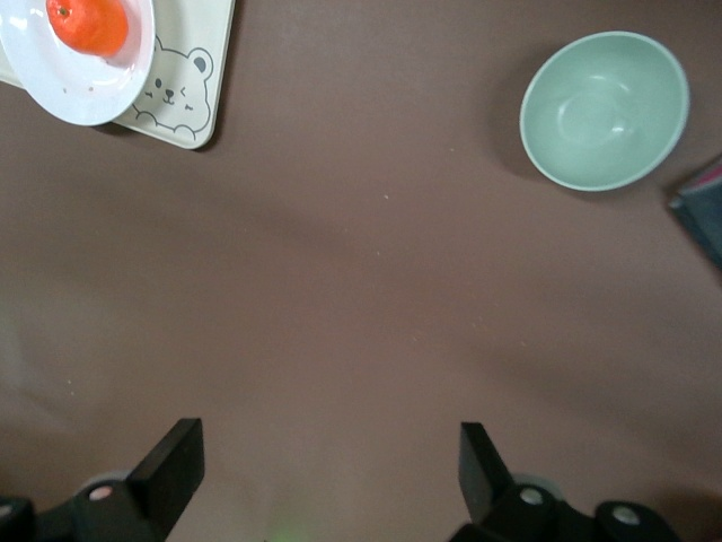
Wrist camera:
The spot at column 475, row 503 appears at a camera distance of 12.7 centimeters.
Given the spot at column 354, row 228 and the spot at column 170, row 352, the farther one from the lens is the spot at column 170, row 352.
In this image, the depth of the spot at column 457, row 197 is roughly 45.0 centimeters.
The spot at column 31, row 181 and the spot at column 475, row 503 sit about 72.8 centimeters from each other.
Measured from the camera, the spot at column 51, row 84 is 55.7 centimeters away.
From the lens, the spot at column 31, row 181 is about 61.3 centimeters away.
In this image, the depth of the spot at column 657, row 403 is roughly 44.3 centimeters.
